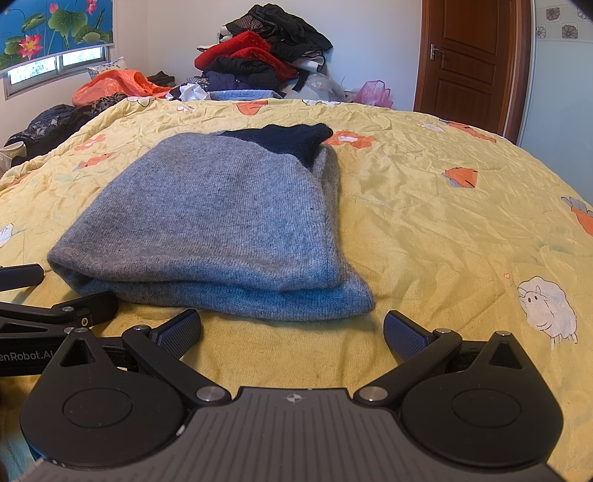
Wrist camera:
(1) What is the distance between the camera and the pink bag at column 373, row 92? Answer in feet.
Solution: 5.8 ft
(2) Tell me if the point at column 114, row 85 is farther away than the point at column 366, row 29.
Solution: No
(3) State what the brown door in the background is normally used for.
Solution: A door is normally used to enter or leave a room and to close it off.
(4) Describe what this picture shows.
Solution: A folded grey knitted garment lies on a yellow bed cover printed with cartoon animals, with black gripper jaws in the foreground and piles of clothes, a window and a brown door in the background.
